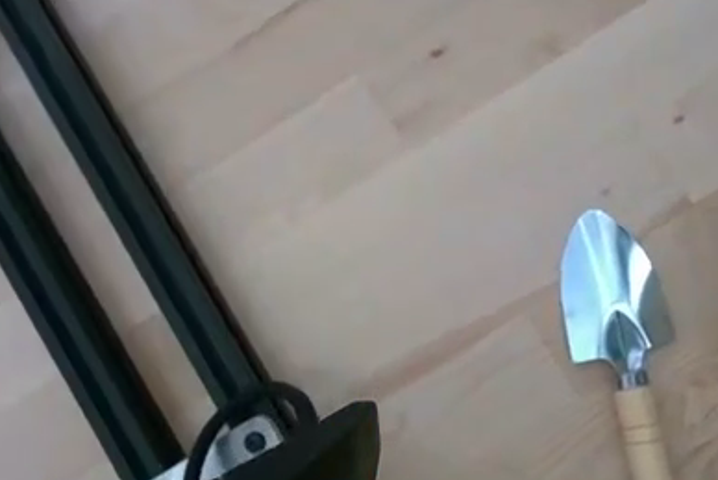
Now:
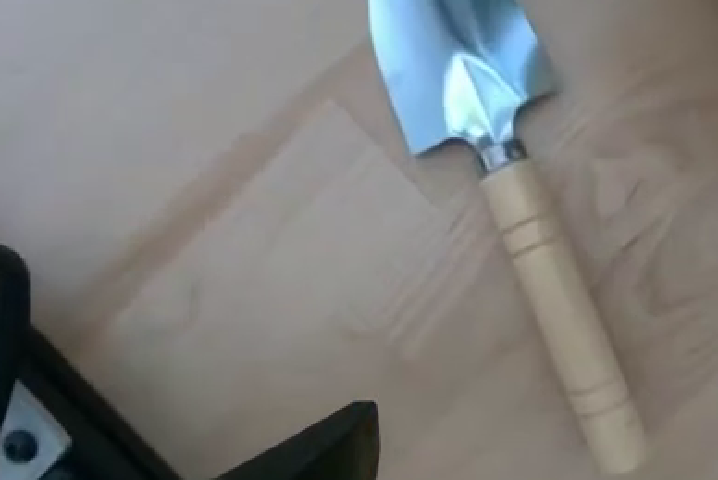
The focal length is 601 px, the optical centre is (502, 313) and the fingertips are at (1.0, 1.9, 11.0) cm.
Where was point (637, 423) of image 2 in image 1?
out of view
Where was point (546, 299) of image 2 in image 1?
[644, 477]
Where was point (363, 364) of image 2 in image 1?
out of view
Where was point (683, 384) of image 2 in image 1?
out of view
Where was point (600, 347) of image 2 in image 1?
out of view
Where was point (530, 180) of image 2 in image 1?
[649, 401]
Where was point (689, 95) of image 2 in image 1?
out of view
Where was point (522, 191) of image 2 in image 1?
[643, 407]
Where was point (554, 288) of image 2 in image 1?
[651, 471]
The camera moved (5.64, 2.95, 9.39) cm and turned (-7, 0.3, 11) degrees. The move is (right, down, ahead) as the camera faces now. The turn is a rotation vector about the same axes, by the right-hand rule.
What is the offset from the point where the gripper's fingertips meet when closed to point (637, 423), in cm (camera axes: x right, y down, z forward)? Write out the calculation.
Same point in image 1: out of view, so can't triangulate
Estimated depth ≈ 17.5 cm
Right of the camera = (x - centre x) × depth / focal length = (637 - 502) × 17.5 / 601 = 3.9 cm
Down from the camera = (y - centre y) × depth / focal length = (423 - 313) × 17.5 / 601 = 3.2 cm
From the fingertips = (right, down, depth) - fingertips = (3.9, 3.2, 17.5) - (1.0, 1.9, 11.0) = (2.9, 1.3, 6.5) cm
Between the fingers? no
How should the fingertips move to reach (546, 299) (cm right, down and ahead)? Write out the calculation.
Same point in image 1: (644, 477)
Lens distortion: small
With the camera's turn undone = (644, 477) rotated by (7, -0.3, -11) degrees = (659, 372)
Parallax in x = 659 - 546 = 113 px
Pixels from centre = 659 - 502 = 157 px
Depth = (focal length × move right - pixels from centre × move ahead) / parallax = (601 × 5.64 - 157 × 9.39) / 113 = (3389.64 - 1474.23) / 113 = 1915.41 / 113 = 17.0 cm
Right of the camera = (x - centre x) × depth / focal length = (546 - 502) × 17.0 / 601 = 1.2 cm
Down from the camera = (y - centre y) × depth / focal length = (299 - 313) × 17.0 / 601 = -0.4 cm
From the fingertips = (right, down, depth) - fingertips = (1.2, -0.4, 17.0) - (1.0, 1.9, 11.0) = (0.2, -2.3, 6.0) cm
Between the fingers? no
